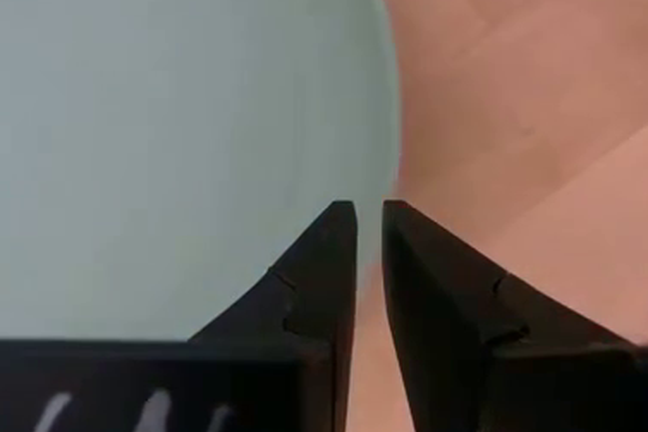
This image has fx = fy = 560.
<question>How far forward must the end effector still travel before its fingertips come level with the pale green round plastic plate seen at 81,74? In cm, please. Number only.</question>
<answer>5.7</answer>
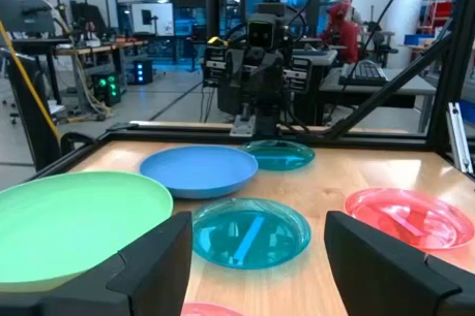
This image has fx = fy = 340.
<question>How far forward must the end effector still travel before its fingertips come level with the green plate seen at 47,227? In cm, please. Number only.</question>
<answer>29.2</answer>
